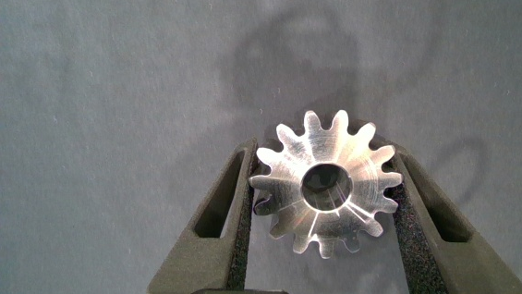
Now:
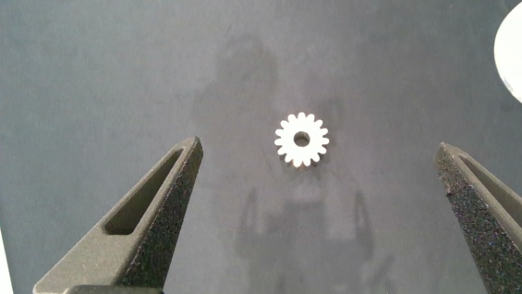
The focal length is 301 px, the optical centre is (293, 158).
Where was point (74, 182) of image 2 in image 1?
out of view
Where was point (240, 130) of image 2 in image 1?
[182, 144]
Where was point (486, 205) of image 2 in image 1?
on the gripper
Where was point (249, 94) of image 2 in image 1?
[183, 55]
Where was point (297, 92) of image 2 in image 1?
[299, 36]
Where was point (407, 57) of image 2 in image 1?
out of view
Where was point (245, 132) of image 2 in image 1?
[193, 147]
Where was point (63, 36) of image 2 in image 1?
out of view
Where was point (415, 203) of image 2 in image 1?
out of view
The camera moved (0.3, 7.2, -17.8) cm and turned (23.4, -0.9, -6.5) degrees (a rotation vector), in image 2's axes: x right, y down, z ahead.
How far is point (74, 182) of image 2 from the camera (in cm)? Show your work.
Match in image 1: out of view, so can't triangulate
Estimated depth: about 30.2 cm
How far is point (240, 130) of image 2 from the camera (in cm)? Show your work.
Match in image 1: (182, 144)
Lens distortion: small
Without the rotation = (182, 144) rotated by (-23.4, 0.9, 6.5) degrees = (176, 258)
Parallax in y = 258 - 130 = 128 px
Pixels from centre = 258 - 158 = 100 px
Depth = (focal length * move down - pixels from centre * move ahead) / parallax = (301 * 7.2 - 100 * (-17.8)) / 128 = (2167.2 - (-1780)) / 128 = 3947.2 / 128 = 30.8 cm
